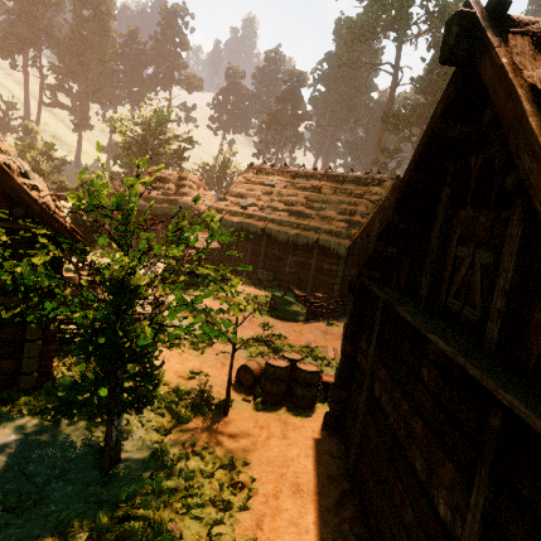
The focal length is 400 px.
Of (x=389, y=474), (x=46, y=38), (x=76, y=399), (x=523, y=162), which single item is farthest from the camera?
(x=46, y=38)

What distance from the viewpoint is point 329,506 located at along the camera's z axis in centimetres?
739

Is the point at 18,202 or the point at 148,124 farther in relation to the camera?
the point at 148,124

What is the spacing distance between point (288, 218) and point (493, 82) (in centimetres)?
2087

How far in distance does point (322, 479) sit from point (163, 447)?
10.6 ft

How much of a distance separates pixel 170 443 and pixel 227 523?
2526mm

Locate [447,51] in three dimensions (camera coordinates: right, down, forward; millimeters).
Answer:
(2259, -2811, 4896)

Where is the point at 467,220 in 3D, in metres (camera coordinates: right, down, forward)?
(2.81, -0.73, 5.66)

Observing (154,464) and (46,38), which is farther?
(46,38)

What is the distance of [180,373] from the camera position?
451 inches

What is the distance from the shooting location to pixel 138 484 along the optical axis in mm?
7197

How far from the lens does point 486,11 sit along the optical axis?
15.6 ft

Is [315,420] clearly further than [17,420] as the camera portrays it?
Yes

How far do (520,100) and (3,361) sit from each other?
1046cm

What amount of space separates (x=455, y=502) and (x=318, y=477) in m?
4.13

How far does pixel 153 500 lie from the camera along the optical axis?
6689 millimetres

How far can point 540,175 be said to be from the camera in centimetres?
332

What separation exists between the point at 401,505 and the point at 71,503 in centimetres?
513

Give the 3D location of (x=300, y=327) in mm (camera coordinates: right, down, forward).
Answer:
(1334, 2422, 17905)

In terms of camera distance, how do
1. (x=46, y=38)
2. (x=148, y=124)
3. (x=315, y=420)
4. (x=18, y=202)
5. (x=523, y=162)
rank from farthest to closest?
(x=46, y=38)
(x=148, y=124)
(x=315, y=420)
(x=18, y=202)
(x=523, y=162)

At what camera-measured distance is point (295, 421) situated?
9.96 metres

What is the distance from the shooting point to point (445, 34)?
5015mm

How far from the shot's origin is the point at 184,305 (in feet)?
22.1
